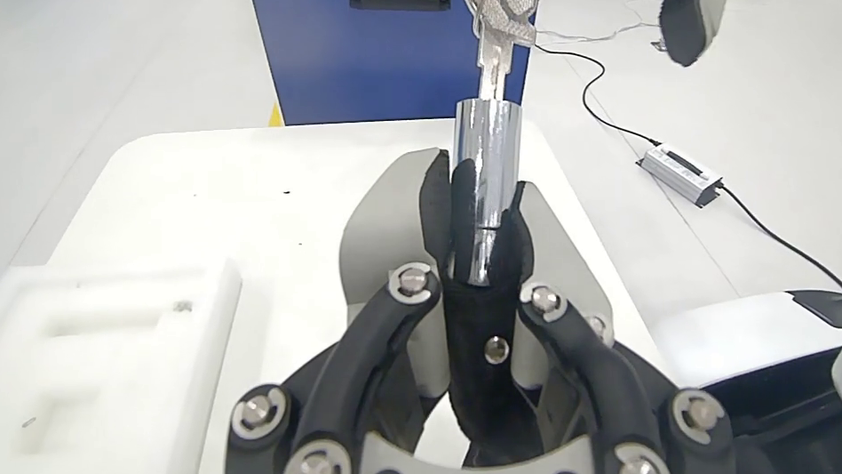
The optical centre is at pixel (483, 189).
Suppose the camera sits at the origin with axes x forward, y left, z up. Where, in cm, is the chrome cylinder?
(11.6, -0.2, 1.8)
